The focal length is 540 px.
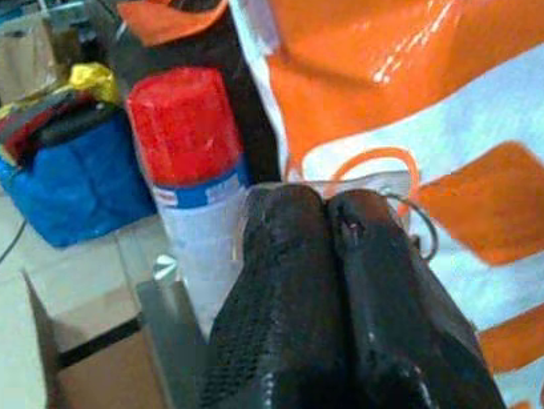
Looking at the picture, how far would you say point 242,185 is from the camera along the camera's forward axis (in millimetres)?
336

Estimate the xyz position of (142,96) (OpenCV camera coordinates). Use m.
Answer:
(-0.074, -0.062, 0.306)

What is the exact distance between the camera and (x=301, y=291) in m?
0.066

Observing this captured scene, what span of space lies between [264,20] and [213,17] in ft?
0.380

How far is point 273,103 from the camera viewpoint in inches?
11.29

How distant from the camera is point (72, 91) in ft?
4.212

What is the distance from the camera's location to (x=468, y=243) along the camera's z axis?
0.243 m

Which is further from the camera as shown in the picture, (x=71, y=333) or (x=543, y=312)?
(x=71, y=333)

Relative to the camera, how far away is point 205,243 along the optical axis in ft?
1.125

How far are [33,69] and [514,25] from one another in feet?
4.619

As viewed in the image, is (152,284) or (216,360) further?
(152,284)

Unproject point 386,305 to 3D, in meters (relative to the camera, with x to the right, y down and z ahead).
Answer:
(0.013, 0.012, 0.063)

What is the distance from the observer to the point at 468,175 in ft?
0.748

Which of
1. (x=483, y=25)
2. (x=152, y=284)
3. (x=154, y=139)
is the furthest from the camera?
(x=152, y=284)

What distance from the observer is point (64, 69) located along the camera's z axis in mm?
1384

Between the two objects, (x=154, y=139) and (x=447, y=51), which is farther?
(x=154, y=139)

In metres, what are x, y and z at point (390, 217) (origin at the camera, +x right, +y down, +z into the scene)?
(0.018, 0.002, 0.081)

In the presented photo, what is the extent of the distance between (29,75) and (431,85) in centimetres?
139.4

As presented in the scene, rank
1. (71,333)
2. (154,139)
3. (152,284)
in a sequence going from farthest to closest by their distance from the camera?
1. (71,333)
2. (152,284)
3. (154,139)

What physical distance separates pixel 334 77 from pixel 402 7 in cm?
4.3

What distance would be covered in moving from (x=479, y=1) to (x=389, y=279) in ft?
0.553

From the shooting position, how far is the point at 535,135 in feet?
0.727

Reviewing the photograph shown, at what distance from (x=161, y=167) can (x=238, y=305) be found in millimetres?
254
